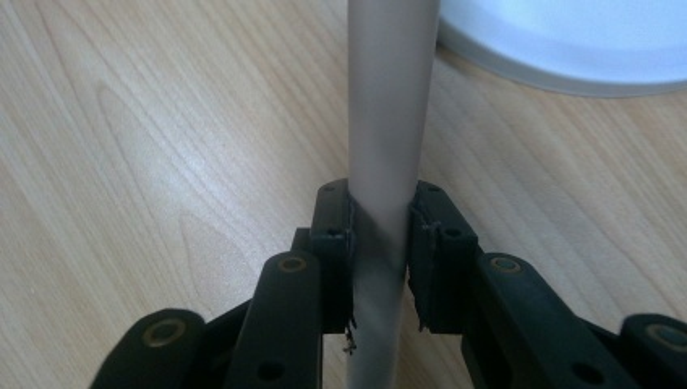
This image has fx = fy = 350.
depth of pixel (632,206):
12.7 cm
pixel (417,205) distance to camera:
8.9 cm
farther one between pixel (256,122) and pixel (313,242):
pixel (256,122)
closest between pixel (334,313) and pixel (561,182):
pixel (334,313)
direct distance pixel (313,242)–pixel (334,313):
1.8 cm
